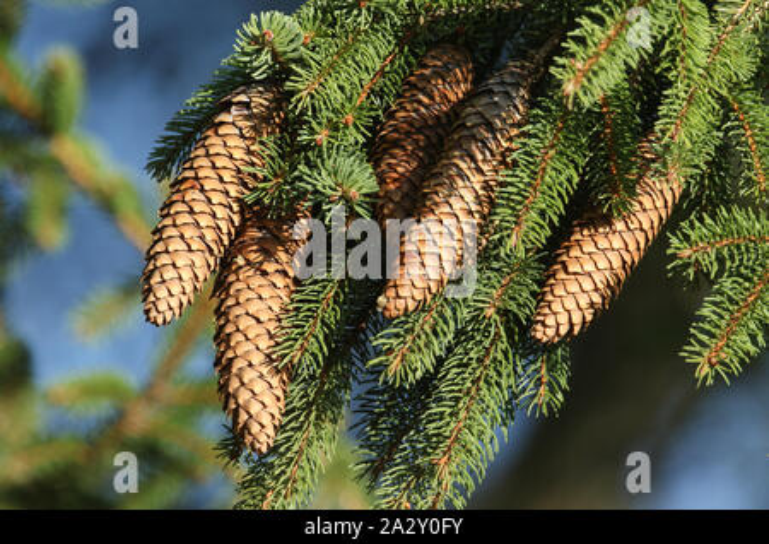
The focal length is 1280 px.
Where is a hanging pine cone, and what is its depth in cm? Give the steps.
Position in the image: (462, 187)
Endpoints: (393, 317), (520, 60)
Size in pixels = sqrt((520 - 393)**2 + (317 - 60)**2) = 287 px
Physical size ~ 12.0 cm
Distance from the camera = focal length * physical size / size in pixels = 1280 * 12.0 / 287 = 53.5 cm
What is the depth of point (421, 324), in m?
0.535
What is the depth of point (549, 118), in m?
0.534
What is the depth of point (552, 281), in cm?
53.6
